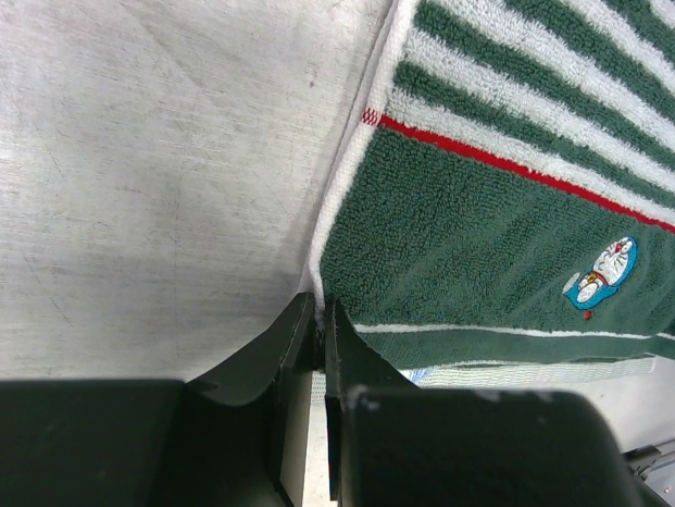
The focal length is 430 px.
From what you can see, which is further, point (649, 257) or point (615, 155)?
point (649, 257)

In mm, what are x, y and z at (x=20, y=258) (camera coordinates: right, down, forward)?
(-80, 1, 106)

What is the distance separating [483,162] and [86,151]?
0.127 meters

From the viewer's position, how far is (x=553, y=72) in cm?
15.3

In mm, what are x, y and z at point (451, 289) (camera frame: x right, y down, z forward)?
(48, 15, 181)

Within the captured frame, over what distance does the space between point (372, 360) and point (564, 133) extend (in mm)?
136

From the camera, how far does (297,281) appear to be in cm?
15.0

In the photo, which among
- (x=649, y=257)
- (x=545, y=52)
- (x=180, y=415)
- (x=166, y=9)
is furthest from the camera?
(x=649, y=257)

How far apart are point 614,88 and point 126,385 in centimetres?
20.2

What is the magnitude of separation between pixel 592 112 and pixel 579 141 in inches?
0.47

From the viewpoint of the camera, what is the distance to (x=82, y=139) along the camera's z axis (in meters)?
0.101

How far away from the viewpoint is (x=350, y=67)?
0.406 feet

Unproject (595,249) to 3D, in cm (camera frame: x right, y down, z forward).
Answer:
(13.2, -0.2, 21.8)

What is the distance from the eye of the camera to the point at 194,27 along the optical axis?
0.102m

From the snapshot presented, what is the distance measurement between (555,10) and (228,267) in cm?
13.7

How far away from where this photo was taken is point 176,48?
4.01 inches

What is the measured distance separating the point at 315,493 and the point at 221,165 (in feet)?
0.575

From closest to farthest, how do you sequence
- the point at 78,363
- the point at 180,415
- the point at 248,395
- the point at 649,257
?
1. the point at 180,415
2. the point at 248,395
3. the point at 78,363
4. the point at 649,257

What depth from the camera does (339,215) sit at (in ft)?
0.462

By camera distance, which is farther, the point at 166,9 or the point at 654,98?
the point at 654,98

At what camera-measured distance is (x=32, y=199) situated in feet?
0.334

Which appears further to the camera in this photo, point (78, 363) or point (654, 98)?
point (654, 98)

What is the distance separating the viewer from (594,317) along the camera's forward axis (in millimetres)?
253
